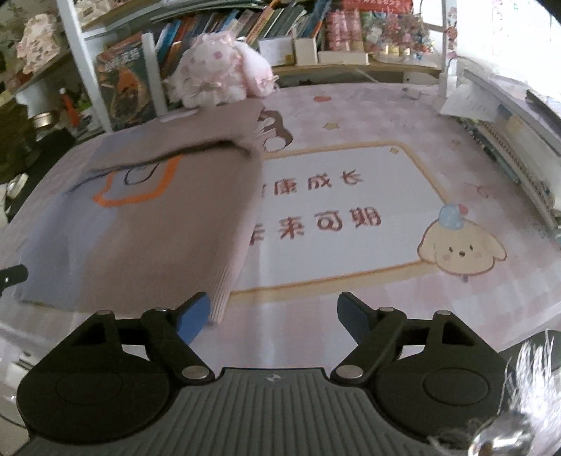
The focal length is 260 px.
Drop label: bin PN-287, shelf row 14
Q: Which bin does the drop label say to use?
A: PN-287
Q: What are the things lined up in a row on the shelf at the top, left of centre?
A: books
Q: Has point (300, 358) got more than 0.074 m of space between it and the camera?
A: yes
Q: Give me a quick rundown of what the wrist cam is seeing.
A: A table covered with a pink checked mat that has cartoon animal faces and lettering on it, with a greyish-brown cloth lying on its left side. Black gripper parts show along the bottom edge. Behind the table there's a shelf with a row of books and a pale pink fluffy item.
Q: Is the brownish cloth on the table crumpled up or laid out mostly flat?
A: It's laid out mostly flat.
